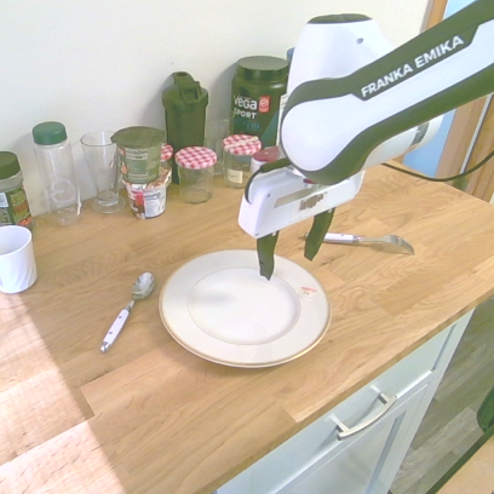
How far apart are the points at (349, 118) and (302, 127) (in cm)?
4.6
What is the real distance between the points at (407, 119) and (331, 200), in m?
0.288
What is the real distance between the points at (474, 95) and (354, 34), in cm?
18.6
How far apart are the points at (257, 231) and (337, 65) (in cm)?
21.2
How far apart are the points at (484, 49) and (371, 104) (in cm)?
8.7
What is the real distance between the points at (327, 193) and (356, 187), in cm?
5.9
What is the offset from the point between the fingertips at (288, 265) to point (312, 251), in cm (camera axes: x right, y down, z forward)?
3.8, -2.2, 0.2
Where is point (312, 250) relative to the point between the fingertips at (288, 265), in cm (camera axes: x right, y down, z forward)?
3.7, -2.4, 0.2
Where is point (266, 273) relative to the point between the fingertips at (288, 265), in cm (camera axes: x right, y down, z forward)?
-3.8, 1.0, -3.2
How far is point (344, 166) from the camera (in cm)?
43.3
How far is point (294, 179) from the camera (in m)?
0.596
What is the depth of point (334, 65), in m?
0.505
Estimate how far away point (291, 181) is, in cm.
59.3
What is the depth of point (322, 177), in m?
0.454
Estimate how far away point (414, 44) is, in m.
0.359
